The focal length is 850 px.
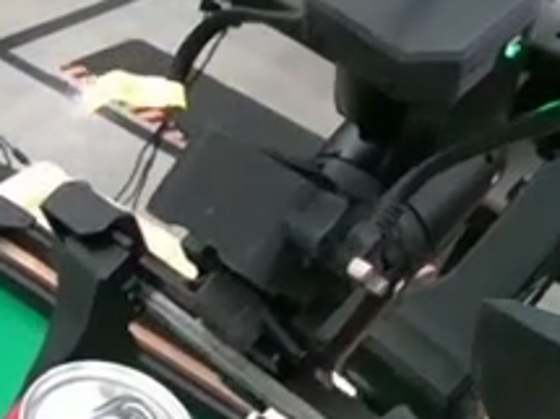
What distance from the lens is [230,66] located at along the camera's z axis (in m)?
3.221

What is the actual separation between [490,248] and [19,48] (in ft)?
8.161

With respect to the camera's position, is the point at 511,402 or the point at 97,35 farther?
the point at 97,35

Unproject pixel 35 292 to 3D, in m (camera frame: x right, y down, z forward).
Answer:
(-0.193, 0.066, 0.646)

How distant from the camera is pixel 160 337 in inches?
26.23

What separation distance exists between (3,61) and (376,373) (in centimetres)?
237.6

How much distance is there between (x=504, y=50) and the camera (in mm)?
256

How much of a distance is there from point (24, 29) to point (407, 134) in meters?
2.847

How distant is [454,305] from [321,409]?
11.87 inches

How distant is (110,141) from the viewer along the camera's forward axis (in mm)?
2490

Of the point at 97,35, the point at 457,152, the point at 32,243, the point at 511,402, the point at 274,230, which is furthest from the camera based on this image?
the point at 97,35

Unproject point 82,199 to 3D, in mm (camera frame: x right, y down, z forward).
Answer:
(-74, -4, 309)

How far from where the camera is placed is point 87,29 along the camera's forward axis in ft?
10.023

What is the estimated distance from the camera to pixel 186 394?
2.056ft

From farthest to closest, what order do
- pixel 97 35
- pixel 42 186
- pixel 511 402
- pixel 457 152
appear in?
pixel 97 35
pixel 42 186
pixel 457 152
pixel 511 402

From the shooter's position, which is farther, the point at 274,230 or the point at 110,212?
the point at 110,212

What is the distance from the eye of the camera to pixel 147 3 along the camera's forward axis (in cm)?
342.2

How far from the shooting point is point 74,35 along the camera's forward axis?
2974mm

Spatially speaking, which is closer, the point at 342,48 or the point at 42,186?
the point at 342,48

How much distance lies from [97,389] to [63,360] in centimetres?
5.1

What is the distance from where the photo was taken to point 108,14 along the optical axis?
10.589 feet

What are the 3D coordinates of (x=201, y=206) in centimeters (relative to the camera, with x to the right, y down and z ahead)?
(-2.4, -0.1, 25.1)

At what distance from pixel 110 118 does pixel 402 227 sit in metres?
2.402
